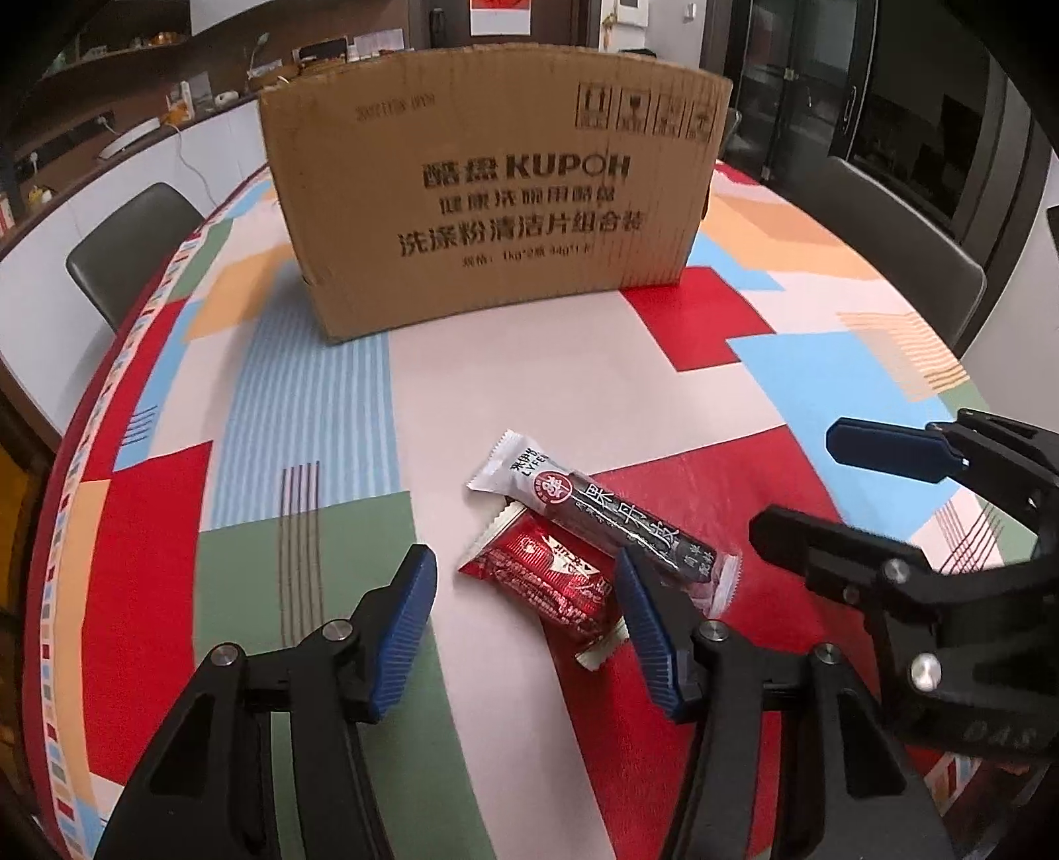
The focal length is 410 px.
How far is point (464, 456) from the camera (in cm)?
17.0
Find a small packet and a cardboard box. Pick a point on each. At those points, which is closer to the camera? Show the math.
Small packet: pixel (564, 577), depth ≈ 12.3 cm
Cardboard box: pixel (439, 183), depth ≈ 15.2 cm
Compare the depths: 12.3 < 15.2
Closer: small packet
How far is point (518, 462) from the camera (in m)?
0.152
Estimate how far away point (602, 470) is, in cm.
16.7
